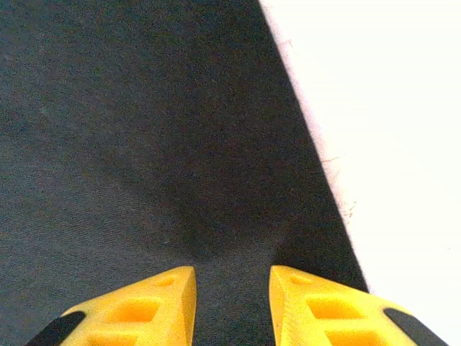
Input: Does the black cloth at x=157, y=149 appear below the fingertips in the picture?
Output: No.
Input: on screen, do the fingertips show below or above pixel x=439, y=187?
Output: The fingertips appear below pixel x=439, y=187 in the picture.
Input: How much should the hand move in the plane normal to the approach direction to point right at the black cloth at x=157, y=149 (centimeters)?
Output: The sideways and vertical offset from the gripper's axis to the black cloth at x=157, y=149 is 2.2 centimeters left and 4.2 centimeters up.
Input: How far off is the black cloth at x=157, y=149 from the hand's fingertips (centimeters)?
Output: Distance from the claw tips to the black cloth is estimated at 4.9 centimeters.
